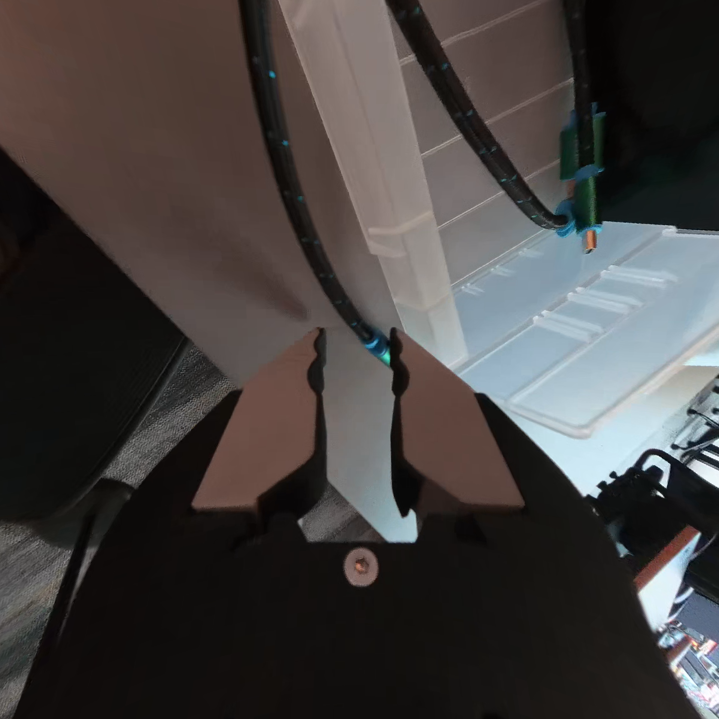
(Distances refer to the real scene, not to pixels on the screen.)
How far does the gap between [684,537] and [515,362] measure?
149.6cm

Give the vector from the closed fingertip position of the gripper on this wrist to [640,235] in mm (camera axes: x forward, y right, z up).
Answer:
(15, 157, 55)

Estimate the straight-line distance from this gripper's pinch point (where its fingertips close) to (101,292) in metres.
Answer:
0.139

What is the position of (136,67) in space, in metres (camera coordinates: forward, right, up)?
(0.098, -0.073, 0.095)

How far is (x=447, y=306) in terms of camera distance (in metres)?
0.123

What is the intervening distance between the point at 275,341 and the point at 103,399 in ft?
0.404

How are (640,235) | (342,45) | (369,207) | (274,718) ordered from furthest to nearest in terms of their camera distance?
(640,235), (369,207), (342,45), (274,718)

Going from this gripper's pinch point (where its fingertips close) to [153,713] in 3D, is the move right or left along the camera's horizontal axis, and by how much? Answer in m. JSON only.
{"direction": "left", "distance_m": 0.024}

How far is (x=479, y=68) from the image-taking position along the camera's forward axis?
14.1 cm

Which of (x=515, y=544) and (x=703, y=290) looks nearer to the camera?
(x=515, y=544)

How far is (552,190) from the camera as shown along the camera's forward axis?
18.4 cm

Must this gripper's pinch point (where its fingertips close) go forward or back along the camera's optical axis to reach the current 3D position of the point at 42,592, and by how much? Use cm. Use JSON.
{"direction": "forward", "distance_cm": 79.8}

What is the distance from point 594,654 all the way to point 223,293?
14.7cm

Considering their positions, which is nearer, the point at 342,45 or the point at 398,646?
the point at 398,646

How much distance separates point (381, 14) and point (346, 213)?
0.221 feet

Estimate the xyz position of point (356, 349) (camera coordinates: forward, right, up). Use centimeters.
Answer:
(17.1, -0.2, 0.5)

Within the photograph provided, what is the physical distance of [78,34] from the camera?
9.1cm

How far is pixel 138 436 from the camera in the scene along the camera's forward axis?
2.900 feet

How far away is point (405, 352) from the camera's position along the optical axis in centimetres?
11.5

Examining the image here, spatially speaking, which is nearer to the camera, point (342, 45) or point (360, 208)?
point (342, 45)

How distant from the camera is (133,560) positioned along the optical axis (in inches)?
2.12

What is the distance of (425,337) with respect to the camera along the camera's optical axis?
0.432 feet

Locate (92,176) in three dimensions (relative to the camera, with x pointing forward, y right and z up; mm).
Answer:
(103, -91, 63)

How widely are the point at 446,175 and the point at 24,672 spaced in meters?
1.883

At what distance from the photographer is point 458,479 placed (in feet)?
0.223

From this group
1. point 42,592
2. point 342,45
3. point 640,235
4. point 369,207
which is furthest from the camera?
point 42,592

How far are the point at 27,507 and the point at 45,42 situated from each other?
25.4 centimetres
